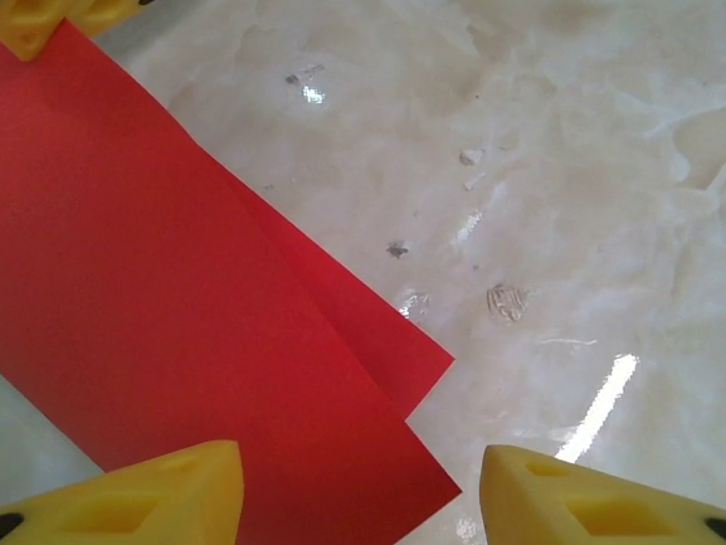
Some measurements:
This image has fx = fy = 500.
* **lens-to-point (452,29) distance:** 207mm
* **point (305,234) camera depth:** 168mm
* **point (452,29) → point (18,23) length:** 153mm
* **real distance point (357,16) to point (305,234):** 100mm
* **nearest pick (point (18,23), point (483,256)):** point (18,23)
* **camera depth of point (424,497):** 138mm
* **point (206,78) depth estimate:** 189mm
